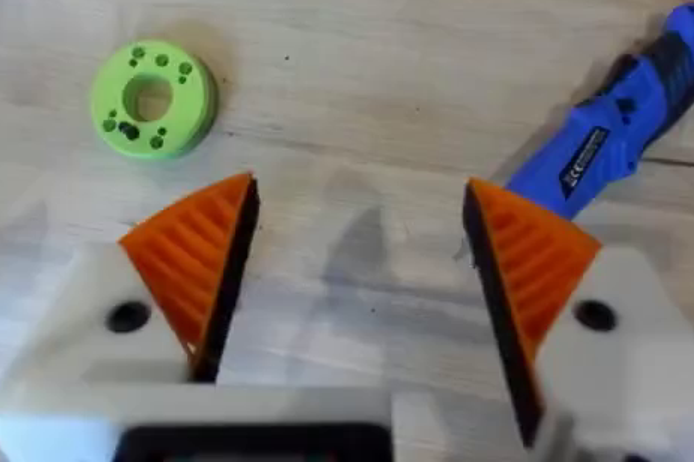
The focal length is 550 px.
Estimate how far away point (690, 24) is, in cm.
35.3
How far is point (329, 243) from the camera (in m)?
0.392
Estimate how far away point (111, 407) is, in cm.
11.8
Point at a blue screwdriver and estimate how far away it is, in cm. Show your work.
Pixel: (621, 125)
Edge pixels: (598, 90), (652, 140)
Size in the image = √((652 − 598)² + (140 − 90)²) = 74 px
Physical size ≈ 4.6 cm
Distance from the camera = focal length × physical size / size in the image = 550 × 4.6 / 74 = 34.2 cm
